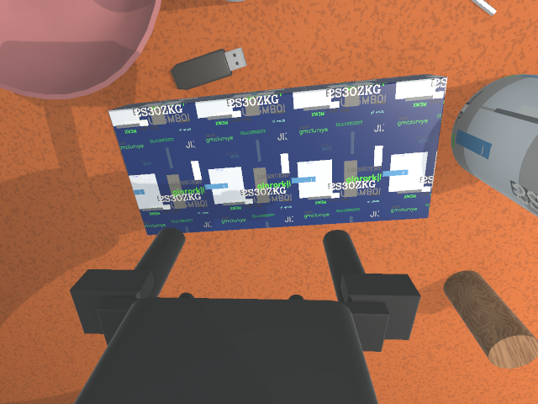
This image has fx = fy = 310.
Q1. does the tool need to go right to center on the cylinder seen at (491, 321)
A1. Yep.

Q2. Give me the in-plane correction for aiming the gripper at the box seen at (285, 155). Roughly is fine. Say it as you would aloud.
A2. Right two centimetres, up two centimetres.

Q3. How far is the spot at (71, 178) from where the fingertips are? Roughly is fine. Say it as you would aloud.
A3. Twenty centimetres.

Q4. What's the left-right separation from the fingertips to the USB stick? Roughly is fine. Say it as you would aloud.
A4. Left four centimetres.

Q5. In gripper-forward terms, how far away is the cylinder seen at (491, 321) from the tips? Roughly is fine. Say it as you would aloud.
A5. Five centimetres.

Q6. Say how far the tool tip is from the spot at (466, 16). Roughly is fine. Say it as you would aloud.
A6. Twenty centimetres.

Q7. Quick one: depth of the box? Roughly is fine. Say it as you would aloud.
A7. Twenty-one centimetres.

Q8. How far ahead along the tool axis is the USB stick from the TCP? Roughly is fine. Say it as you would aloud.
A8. Ten centimetres.

